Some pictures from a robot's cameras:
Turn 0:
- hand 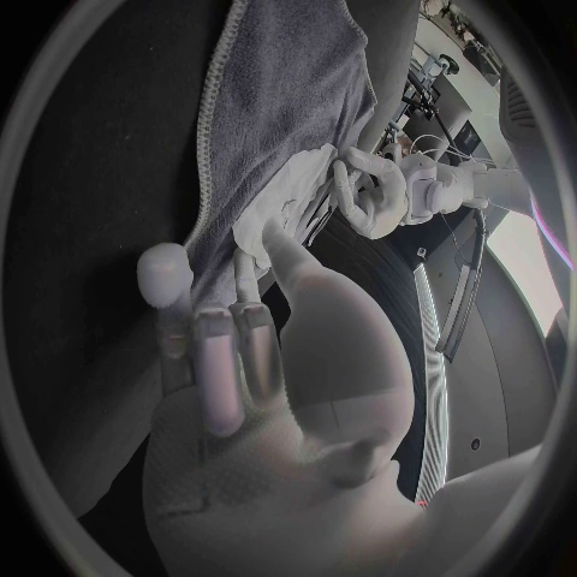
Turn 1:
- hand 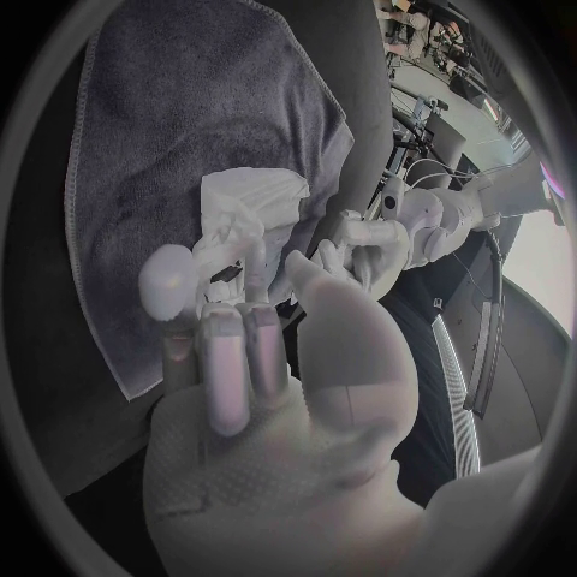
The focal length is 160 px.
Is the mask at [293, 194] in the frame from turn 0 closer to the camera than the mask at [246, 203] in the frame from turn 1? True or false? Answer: False.
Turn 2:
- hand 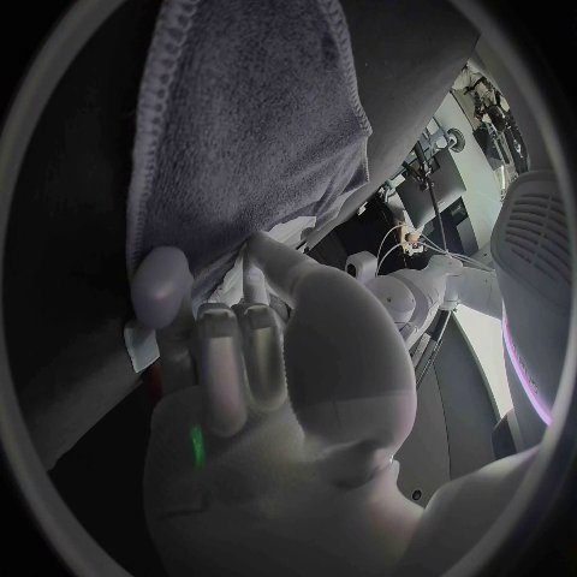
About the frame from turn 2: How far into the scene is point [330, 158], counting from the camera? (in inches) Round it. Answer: 4
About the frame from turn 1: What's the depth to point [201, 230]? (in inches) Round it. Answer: 5
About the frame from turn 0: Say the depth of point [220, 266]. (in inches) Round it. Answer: 6
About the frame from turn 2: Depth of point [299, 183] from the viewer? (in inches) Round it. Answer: 4
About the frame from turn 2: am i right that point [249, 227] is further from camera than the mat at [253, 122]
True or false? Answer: True.
